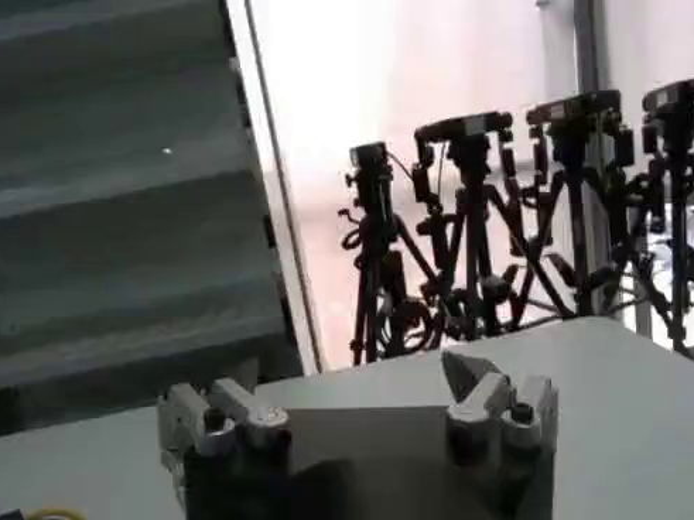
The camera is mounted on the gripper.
pixel (168, 372) depth value: 1.33 m
pixel (272, 345) depth value: 1.35 m
pixel (33, 253) depth value: 1.28 m
pixel (397, 260) depth value: 1.05 m
pixel (646, 151) depth value: 1.41 m
pixel (619, 379) depth value: 0.43 m
Distance (pixel (33, 253), pixel (397, 260)): 1.03 m
3D dist pixel (619, 379) to pixel (272, 345): 1.05 m
